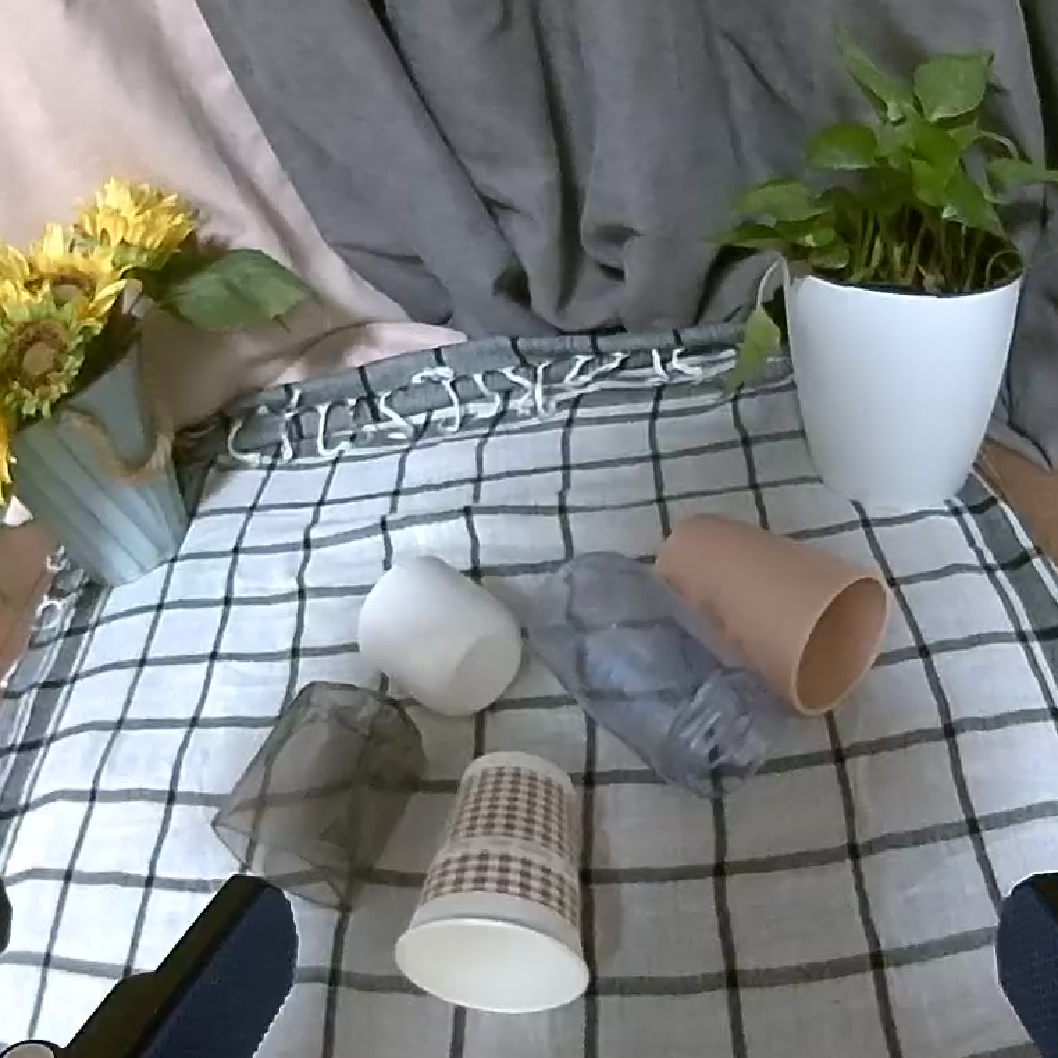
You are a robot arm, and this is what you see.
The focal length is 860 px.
If a text caption were centered exactly between the tan cup at (805, 617) and the patterned paper cup at (495, 939), on which side of the caption would the tan cup at (805, 617) be: right or left?
=> Right.
Going left to right through the image, is the white potted plant at (897, 260) the first of the white potted plant at (897, 260) and the patterned paper cup at (495, 939) you would count?
=> No.
Suppose a lens blur is added that grows stronger with distance from the camera. Which of the white potted plant at (897, 260) or the patterned paper cup at (495, 939) would be more blurred?
=> The white potted plant.
Suppose the picture is shown in a mirror. Does the white potted plant at (897, 260) then appear on the left?
=> Yes.
If an outpainting tool extended the scene outward past the tan cup at (805, 617), away from the white cup at (441, 637), which border would grow, right or left?
=> Right.
With a depth crop keeping only points closer than some threshold, which of the white potted plant at (897, 260) or the patterned paper cup at (495, 939) could be kept while the other is removed?
=> The patterned paper cup.
